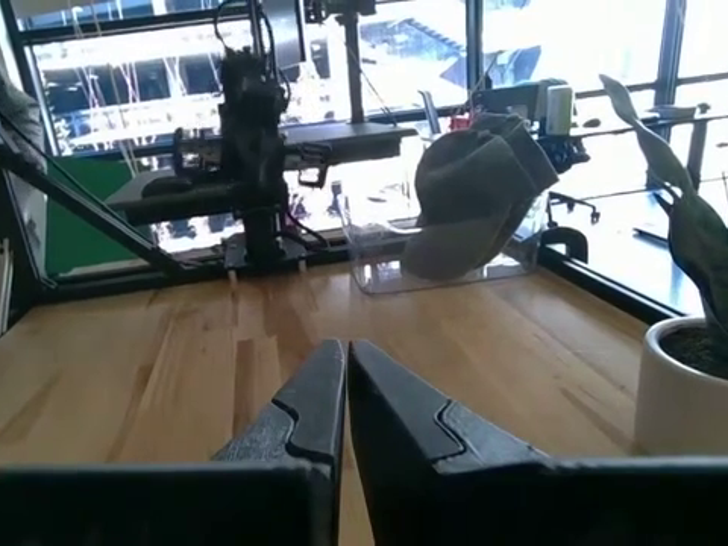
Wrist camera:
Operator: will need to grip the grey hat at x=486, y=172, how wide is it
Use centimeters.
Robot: Around 14.8 centimeters
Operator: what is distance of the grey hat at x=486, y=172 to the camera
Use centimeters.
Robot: Around 58.3 centimeters
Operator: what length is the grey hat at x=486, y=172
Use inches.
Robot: Around 9.0 inches
